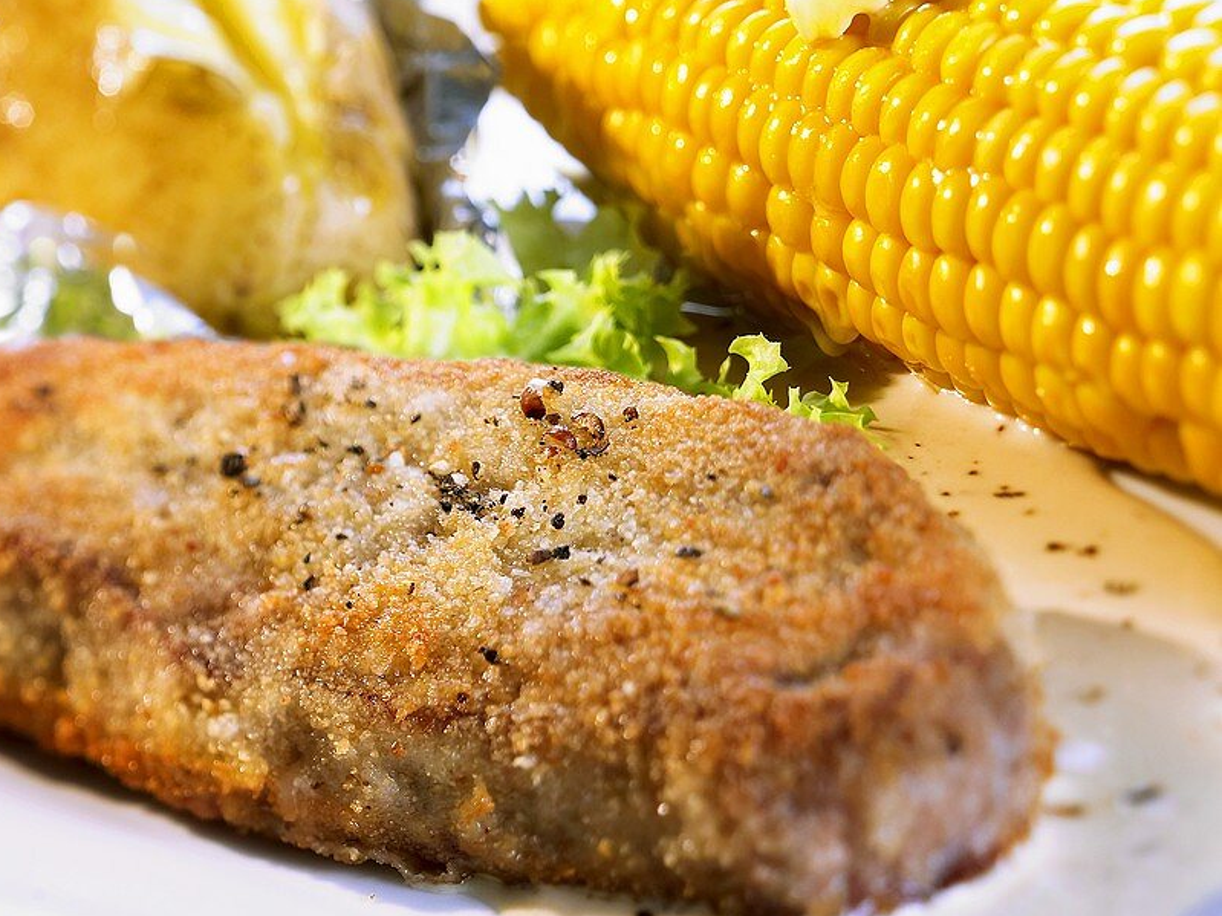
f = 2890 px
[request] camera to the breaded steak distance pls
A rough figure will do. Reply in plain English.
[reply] The scene depth at the breaded steak is 27 cm.
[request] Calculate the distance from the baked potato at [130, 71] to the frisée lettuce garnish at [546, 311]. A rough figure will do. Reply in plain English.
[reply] The estimated distance from the frisée lettuce garnish at [546, 311] to the baked potato at [130, 71] is 10 cm.
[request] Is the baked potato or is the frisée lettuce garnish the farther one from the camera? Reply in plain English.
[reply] As for the baked potato and the frisée lettuce garnish, the farther away is the baked potato.
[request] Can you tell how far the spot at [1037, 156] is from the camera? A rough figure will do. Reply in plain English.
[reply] From where the picture was taken, the spot at [1037, 156] is about 25 cm away.
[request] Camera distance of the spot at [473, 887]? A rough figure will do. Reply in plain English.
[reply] The estimated depth of the spot at [473, 887] from the camera is 27 cm.
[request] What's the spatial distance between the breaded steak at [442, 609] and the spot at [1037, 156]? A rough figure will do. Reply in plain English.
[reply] Straight-line distance, the breaded steak at [442, 609] to the spot at [1037, 156]: 7 cm.
